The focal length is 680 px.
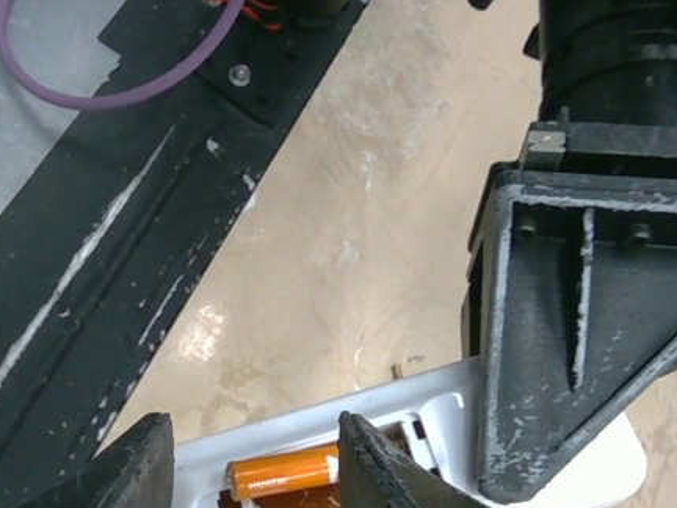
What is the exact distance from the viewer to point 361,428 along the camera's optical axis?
127mm

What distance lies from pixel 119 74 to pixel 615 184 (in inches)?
11.96

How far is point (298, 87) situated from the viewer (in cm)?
44.7

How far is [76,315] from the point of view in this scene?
1.145 ft

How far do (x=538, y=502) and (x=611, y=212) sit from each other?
0.079 metres

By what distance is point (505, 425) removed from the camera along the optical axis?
6.92 inches

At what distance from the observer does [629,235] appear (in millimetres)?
194

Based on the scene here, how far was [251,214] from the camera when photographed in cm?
41.1

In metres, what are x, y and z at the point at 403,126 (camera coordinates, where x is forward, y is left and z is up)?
(0.477, -0.042, 0.086)

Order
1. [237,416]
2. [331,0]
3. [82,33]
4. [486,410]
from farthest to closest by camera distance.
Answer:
1. [331,0]
2. [82,33]
3. [237,416]
4. [486,410]

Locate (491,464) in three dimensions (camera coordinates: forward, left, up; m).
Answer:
(0.171, -0.038, -0.053)

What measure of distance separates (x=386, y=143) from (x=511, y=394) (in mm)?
308

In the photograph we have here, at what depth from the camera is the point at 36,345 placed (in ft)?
1.102

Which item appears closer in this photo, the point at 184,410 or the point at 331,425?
the point at 331,425

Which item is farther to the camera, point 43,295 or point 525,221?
point 43,295

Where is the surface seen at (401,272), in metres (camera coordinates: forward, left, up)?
(0.443, -0.039, -0.012)

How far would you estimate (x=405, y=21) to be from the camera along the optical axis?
19.84 inches

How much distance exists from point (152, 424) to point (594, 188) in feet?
0.431

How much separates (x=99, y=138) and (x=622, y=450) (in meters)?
0.313

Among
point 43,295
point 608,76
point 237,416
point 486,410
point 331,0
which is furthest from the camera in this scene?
point 331,0

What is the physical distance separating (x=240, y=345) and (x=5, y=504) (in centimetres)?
14.7

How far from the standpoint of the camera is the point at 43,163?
1.197 ft

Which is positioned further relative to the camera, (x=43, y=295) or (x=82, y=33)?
(x=82, y=33)
